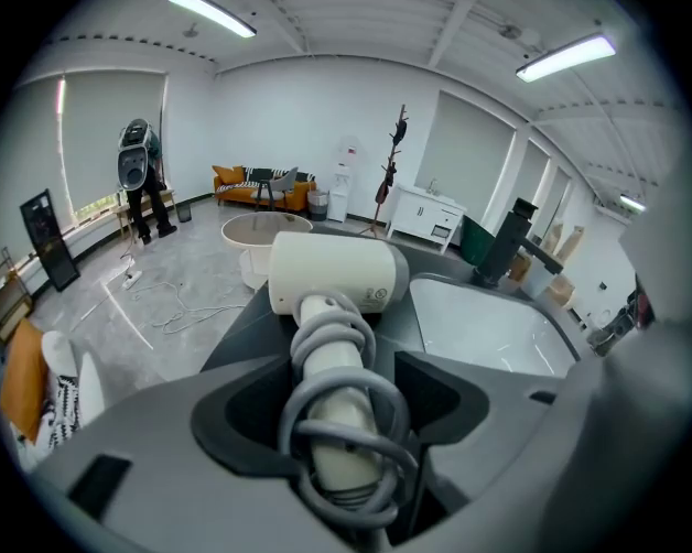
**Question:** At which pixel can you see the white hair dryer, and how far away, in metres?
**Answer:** (336, 277), 0.13 metres

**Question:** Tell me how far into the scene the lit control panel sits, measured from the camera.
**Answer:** lit control panel not found

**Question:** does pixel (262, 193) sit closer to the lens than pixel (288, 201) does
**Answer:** yes

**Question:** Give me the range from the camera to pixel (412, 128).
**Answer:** 1.93 metres

